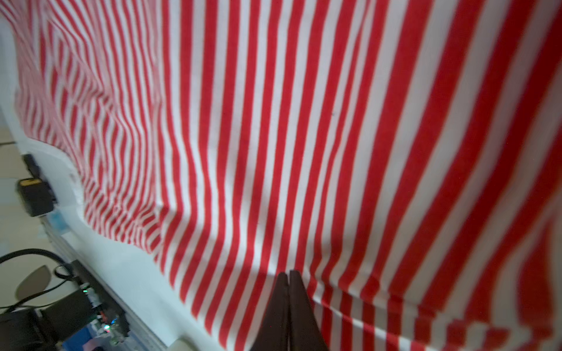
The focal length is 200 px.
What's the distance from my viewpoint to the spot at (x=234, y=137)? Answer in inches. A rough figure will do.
4 in

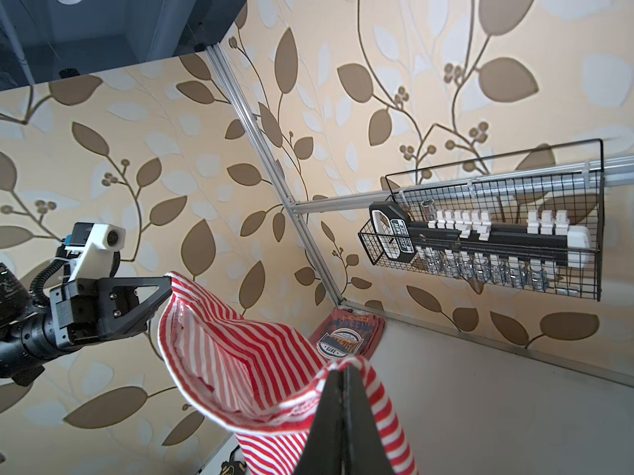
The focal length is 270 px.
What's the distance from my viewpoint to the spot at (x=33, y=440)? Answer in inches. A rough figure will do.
25 in

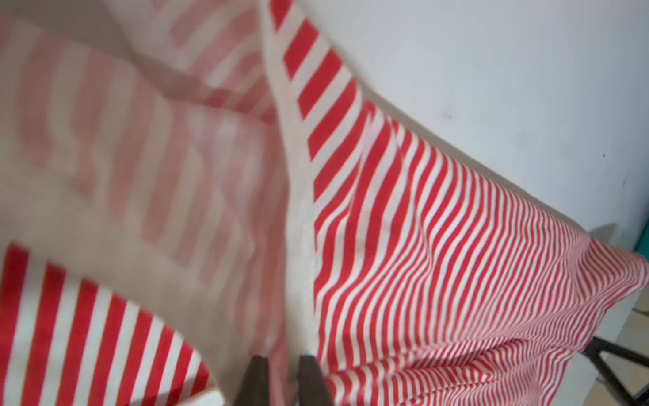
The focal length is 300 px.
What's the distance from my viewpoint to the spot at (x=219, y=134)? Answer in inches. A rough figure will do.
4 in

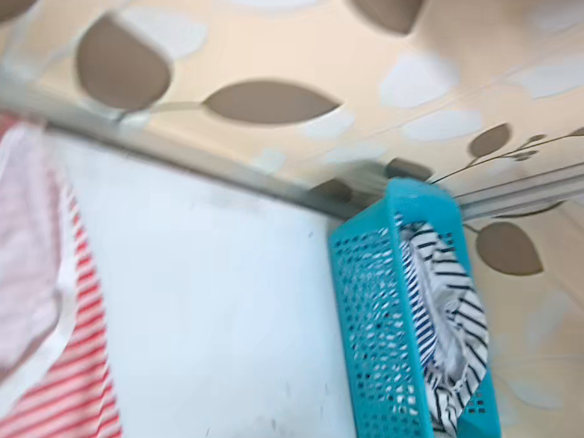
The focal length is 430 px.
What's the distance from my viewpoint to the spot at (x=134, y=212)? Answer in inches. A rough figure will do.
13 in

